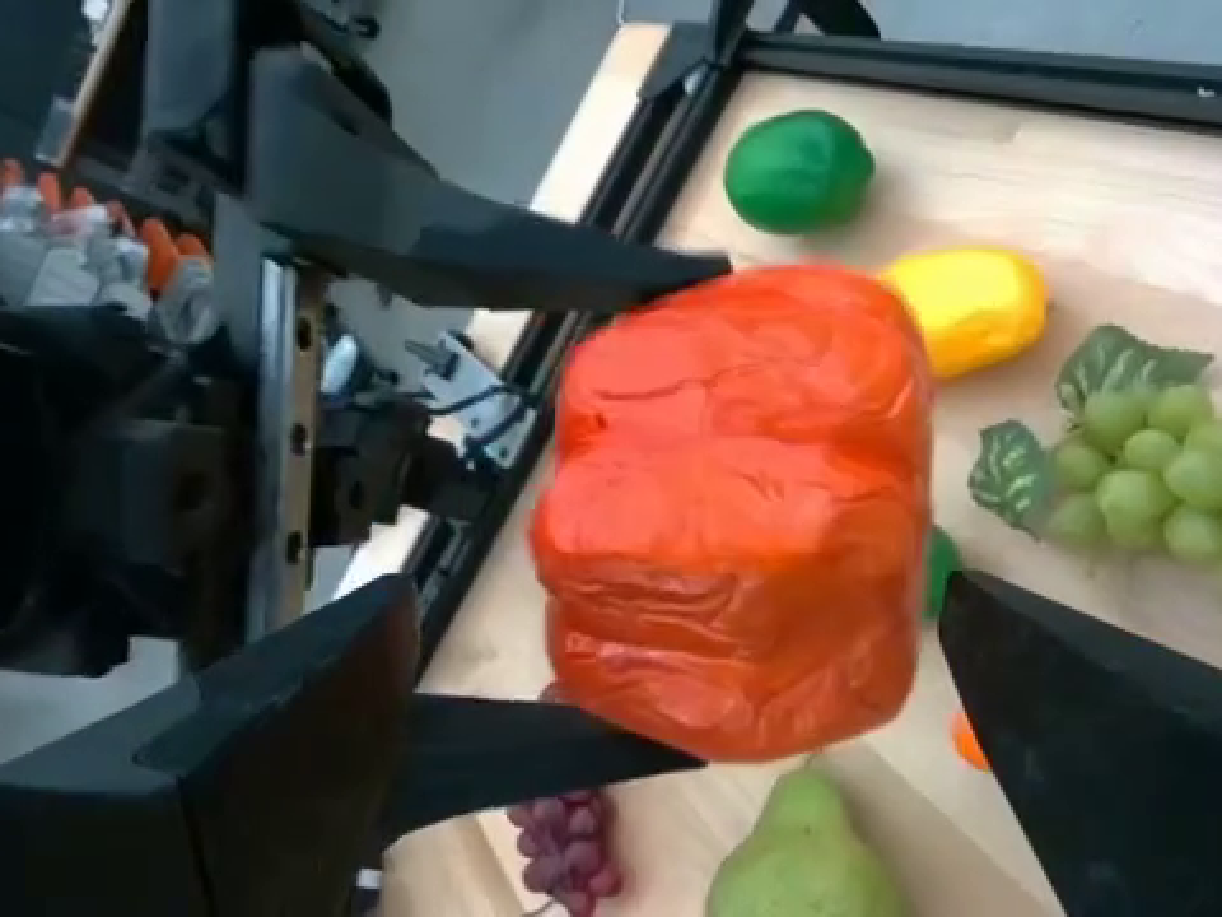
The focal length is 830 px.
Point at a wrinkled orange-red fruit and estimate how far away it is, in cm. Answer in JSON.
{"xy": [734, 508], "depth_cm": 10.0}
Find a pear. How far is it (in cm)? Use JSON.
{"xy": [803, 869], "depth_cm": 32.5}
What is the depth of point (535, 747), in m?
0.131
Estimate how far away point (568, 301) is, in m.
0.143
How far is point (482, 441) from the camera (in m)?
0.631
